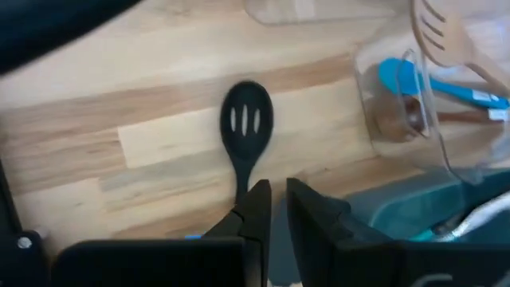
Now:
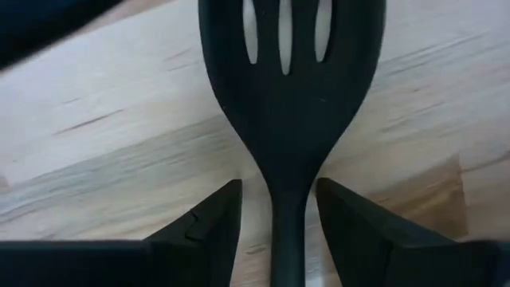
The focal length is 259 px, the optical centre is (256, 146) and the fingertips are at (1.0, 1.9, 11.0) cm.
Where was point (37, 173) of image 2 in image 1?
[142, 164]
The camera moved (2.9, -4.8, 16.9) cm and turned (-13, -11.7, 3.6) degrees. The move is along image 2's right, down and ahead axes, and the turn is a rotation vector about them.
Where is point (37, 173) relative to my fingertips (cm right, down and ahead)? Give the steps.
In image 1: (142, 164)
Lens distortion: small
Without the rotation = (142, 164) rotated by (13, 11.7, -3.6) degrees = (200, 111)
Disparity in x = 200 - 37 = 163 px
Pixels from centre = 200 - 256 = -56 px
Depth = (focal length * move right - pixels from centre * move ahead) / disparity = (259 * 2.9 - (-56) * 16.9) / 163 = (751.1 - (-946.4)) / 163 = 1697.5 / 163 = 10.4 cm
Right of the camera = (x - centre x) * depth / focal length = (37 - 256) * 10.4 / 259 = -8.8 cm
Down from the camera = (y - centre y) * depth / focal length = (173 - 146) * 10.4 / 259 = 1.1 cm
Offset = (right, down, depth) - fingertips = (-8.8, 1.1, 10.4) - (1.0, 1.9, 11.0) = (-9.8, -0.8, -0.6) cm
Between the fingers? no
